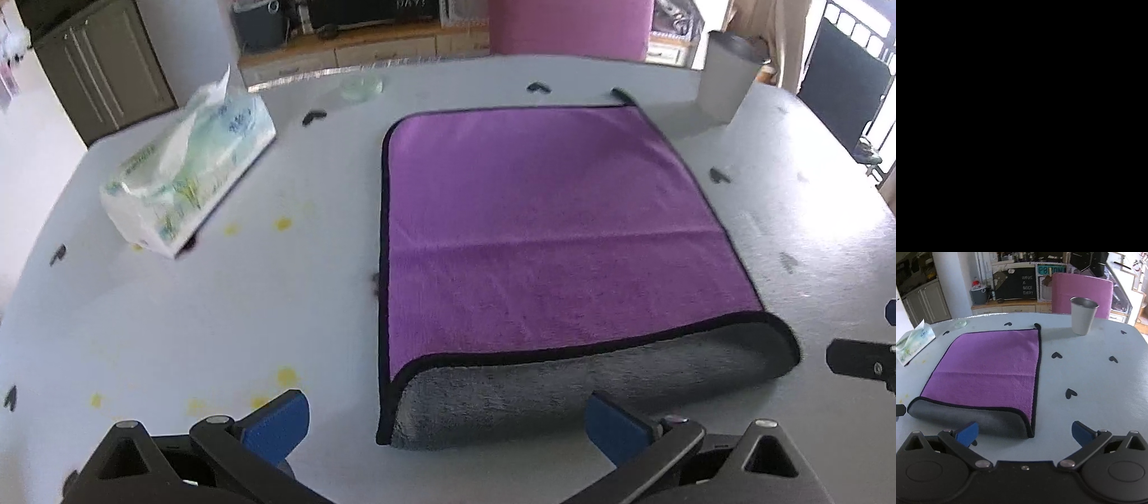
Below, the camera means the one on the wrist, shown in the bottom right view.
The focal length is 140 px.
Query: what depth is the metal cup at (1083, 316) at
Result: roughly 35.0 cm
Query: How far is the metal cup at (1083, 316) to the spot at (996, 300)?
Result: roughly 195.8 cm
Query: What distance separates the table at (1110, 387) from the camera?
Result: roughly 27.6 cm
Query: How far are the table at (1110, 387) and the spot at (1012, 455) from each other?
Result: roughly 24.5 cm
